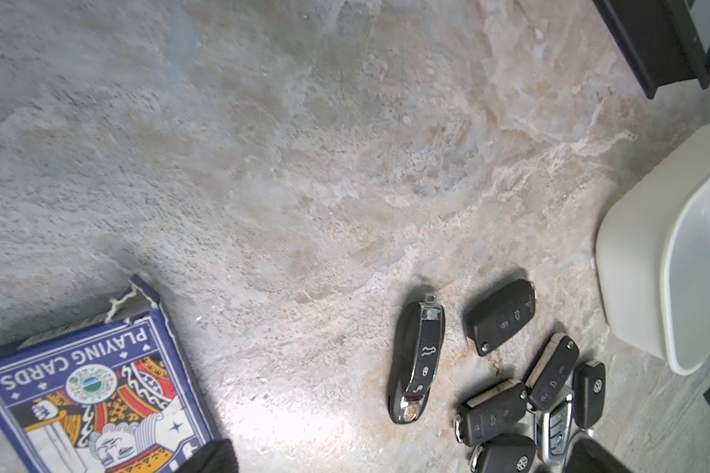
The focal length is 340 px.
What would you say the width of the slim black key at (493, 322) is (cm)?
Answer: approx. 3.3 cm
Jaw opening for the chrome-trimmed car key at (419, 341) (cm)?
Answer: approx. 2.8 cm
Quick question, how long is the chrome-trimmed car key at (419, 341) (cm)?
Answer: approx. 8.0 cm
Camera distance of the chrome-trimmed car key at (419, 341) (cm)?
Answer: approx. 20.8 cm
